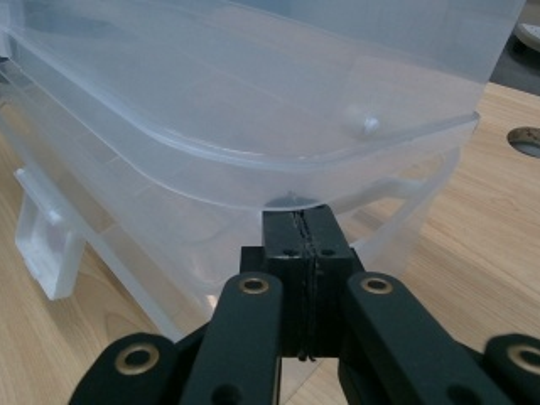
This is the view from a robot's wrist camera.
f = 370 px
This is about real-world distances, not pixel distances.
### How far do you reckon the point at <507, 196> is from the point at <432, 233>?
81 mm.

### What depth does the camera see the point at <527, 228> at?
286 mm.

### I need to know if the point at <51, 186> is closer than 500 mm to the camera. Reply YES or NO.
YES.

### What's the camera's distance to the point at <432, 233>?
289 mm.

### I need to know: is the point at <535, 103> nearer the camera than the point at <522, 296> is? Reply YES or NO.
NO.

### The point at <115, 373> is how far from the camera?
53 mm.

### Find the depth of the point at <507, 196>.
311 mm.

